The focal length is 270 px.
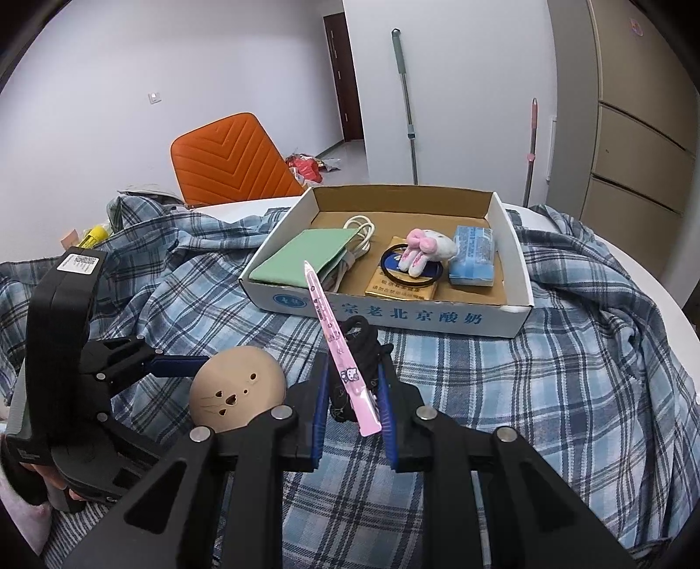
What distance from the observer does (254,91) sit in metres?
1.890

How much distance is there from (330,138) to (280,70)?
1.380 meters

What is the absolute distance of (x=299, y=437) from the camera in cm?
7.1

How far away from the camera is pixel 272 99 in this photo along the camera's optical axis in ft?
7.035

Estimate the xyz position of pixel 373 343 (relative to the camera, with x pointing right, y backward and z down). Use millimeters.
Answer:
(12, -128, 25)

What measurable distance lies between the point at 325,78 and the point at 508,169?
3214 millimetres

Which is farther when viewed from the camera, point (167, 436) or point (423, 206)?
point (423, 206)

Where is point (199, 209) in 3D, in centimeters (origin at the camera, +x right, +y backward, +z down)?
(-33.4, -51.8, -18.6)

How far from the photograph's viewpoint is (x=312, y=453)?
0.066m

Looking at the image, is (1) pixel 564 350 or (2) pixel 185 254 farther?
(2) pixel 185 254

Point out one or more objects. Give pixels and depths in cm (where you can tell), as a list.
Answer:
- shallow cardboard box (521, 280): 18.4 cm
- orange chair (228, 162): 78.0 cm
- pink hair clip (339, 355): 11.2 cm
- pink plush bunny (422, 250): 21.6 cm
- black hair tie (363, 346)
- blue tissue pack (473, 256): 22.2 cm

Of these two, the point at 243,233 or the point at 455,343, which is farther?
the point at 243,233

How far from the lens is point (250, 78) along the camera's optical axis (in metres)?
1.781

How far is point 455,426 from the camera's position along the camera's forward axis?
0.236ft

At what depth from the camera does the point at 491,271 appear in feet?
0.698

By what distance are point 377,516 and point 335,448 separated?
0.175ft

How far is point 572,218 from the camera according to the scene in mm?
280

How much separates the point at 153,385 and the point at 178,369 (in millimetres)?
57
